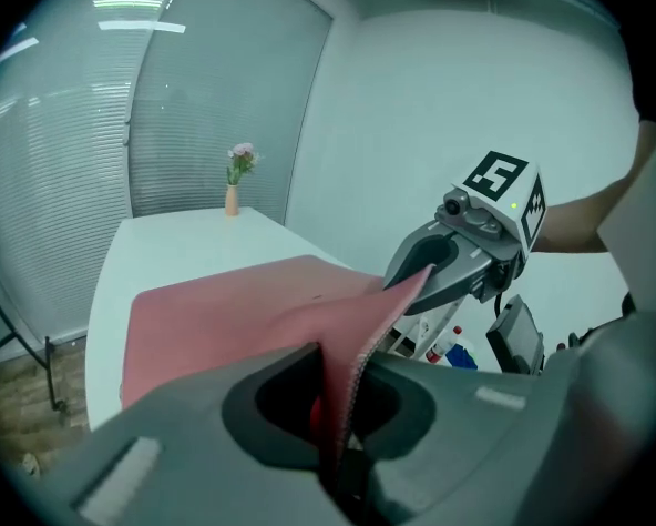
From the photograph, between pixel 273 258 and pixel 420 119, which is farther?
pixel 420 119

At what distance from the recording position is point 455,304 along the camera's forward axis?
45.3 centimetres

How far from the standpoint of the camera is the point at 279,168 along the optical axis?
1.065 meters

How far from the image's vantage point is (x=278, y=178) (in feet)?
3.615

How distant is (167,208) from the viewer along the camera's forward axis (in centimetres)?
66.9

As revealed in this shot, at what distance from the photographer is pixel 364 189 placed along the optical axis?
1.067m

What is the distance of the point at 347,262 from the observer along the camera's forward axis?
1278mm

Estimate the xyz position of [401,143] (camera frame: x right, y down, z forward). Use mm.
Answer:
(456, -723, 845)

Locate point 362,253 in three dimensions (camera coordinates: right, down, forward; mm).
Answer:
(251, -67, 1185)

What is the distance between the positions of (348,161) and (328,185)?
0.242 metres

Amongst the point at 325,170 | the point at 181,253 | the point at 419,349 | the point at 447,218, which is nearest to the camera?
the point at 447,218

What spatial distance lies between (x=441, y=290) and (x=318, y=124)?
149.5 centimetres

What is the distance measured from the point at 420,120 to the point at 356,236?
866 millimetres

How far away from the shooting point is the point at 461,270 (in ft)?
0.381

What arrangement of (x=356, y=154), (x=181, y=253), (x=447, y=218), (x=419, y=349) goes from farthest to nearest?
1. (x=356, y=154)
2. (x=419, y=349)
3. (x=181, y=253)
4. (x=447, y=218)

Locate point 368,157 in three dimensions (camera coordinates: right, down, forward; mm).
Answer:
(276, -707, 991)

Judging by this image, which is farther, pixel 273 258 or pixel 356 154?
pixel 356 154

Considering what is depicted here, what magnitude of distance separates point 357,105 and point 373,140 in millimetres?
324

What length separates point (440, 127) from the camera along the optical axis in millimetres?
685

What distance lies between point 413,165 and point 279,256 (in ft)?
3.070

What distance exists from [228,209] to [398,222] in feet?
3.051

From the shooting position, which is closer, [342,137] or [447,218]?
[447,218]

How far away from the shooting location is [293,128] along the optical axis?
0.956m
